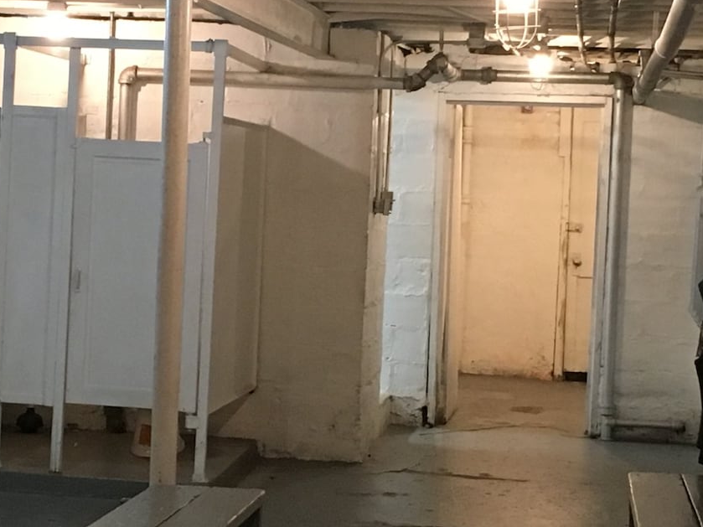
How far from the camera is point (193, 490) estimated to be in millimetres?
4747

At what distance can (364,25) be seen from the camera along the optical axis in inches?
322

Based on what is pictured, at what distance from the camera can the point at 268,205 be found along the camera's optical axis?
8151 millimetres

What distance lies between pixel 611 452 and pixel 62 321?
3628mm

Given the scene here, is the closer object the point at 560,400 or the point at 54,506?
the point at 54,506

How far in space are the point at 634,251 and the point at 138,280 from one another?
371 cm

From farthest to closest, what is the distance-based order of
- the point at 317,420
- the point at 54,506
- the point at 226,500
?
the point at 317,420, the point at 54,506, the point at 226,500

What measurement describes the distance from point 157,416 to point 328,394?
287cm

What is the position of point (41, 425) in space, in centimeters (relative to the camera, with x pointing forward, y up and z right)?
(799, -93, -177)

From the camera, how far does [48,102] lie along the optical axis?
8.22 meters

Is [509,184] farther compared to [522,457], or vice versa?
[509,184]

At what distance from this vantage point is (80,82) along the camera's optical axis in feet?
23.5

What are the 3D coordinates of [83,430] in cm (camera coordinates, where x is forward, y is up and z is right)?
(808, -97, -155)

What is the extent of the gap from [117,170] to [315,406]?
2023mm

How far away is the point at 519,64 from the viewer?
901 centimetres

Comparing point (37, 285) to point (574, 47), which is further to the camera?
point (574, 47)

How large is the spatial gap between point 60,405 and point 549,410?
14.9 feet

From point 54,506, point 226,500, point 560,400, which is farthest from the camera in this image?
point 560,400

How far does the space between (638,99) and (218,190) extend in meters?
3.15

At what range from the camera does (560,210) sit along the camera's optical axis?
12017 millimetres

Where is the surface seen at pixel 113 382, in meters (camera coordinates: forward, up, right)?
(6.83, -0.58, -1.16)

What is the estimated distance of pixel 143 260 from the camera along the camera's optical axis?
6.82 meters

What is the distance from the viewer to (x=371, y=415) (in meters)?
8.48
